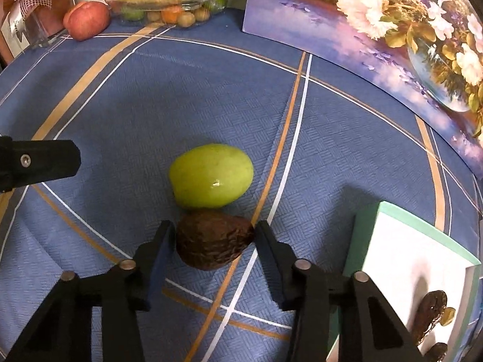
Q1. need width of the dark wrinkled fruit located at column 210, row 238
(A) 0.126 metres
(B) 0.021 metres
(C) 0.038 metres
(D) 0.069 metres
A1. C

